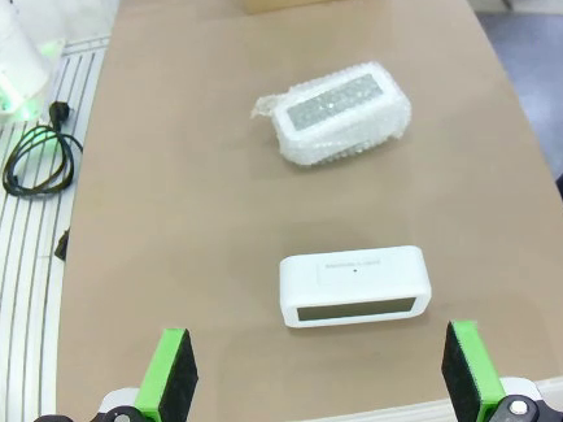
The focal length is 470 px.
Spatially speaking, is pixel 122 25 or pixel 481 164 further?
pixel 122 25

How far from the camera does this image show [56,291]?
0.648 m

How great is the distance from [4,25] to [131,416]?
0.871m

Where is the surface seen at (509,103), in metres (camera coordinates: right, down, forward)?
(0.308, -0.147, 0.580)

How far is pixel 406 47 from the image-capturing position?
64.5 centimetres

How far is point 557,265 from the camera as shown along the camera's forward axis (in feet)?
1.515

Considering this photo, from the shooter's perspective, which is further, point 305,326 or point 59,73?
point 59,73

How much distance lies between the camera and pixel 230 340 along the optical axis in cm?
46.1

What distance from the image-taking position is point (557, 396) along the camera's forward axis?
0.311 m

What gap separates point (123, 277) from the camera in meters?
0.506

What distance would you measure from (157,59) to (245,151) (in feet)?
0.781

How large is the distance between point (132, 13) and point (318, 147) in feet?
1.531

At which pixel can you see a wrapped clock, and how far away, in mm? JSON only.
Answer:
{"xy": [335, 113], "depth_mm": 514}

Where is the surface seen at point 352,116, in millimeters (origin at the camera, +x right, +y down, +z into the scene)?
(77, -104, 508)

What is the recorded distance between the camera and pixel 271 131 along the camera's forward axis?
587 millimetres

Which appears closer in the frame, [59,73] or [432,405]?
[432,405]

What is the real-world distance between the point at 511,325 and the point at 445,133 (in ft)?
0.828

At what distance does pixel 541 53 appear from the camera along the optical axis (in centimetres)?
187.3
